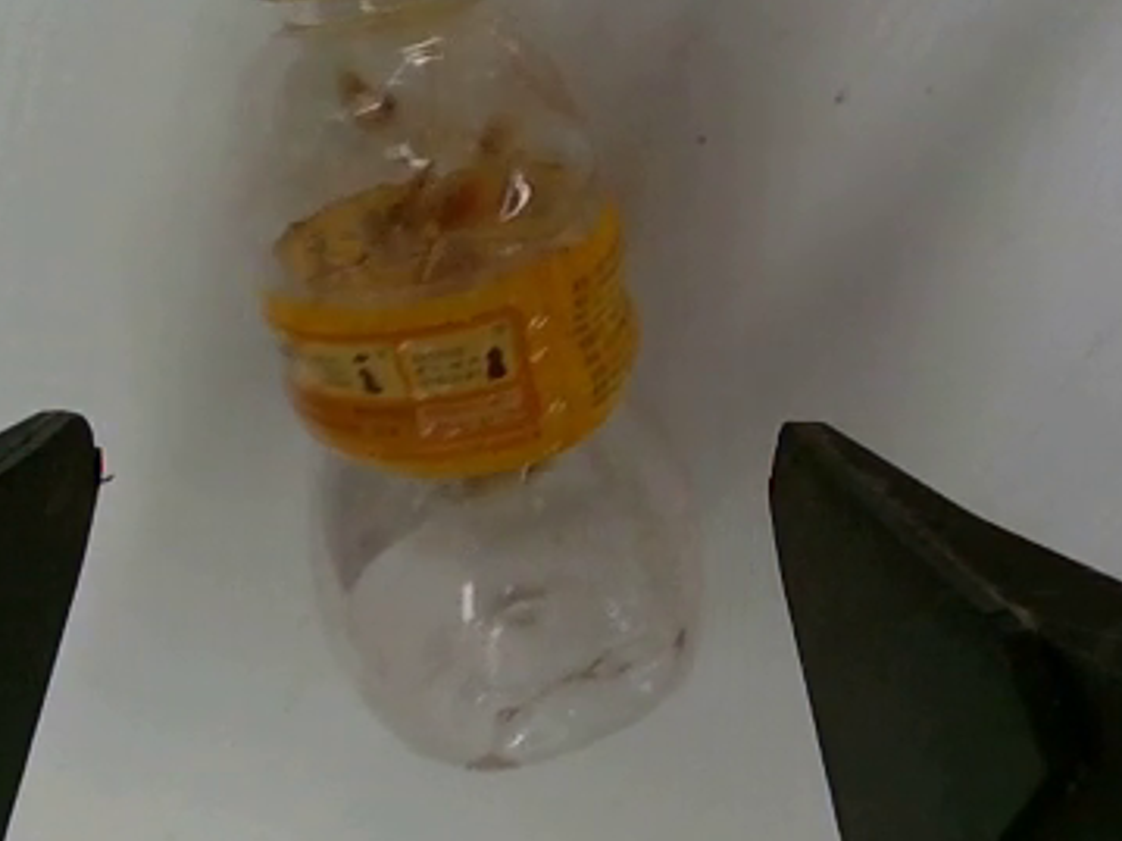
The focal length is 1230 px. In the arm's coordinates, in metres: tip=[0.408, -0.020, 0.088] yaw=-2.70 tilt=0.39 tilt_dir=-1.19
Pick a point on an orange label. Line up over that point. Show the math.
Orange label: pixel (489, 376)
Where the gripper would land: (428, 351)
Gap right in the picture ≈ 0.009 m
Gap up in the picture ≈ -0.004 m
Picture right, in the arm's axes = (cos(yaw), sin(yaw)) = (cos(-2.70), sin(-2.70)) = (-0.904, -0.427)
Picture up, in the arm's axes = (-sin(yaw), cos(yaw)) = (0.427, -0.904)
Move = gap right · picture right + gap up · picture up = 0.009 · (-0.904, -0.427) + (-0.004) · (0.427, -0.904) = (-0.010, 0.000) m
Target = tip + move = (0.408, -0.020) + (-0.010, 0.000) = (0.398, -0.020) m
Distance to move = √((-0.010)² + 0.000²) = 0.010 m
Lined up to begin with (within 0.02 m)? 0.010 < 0.02, so yes
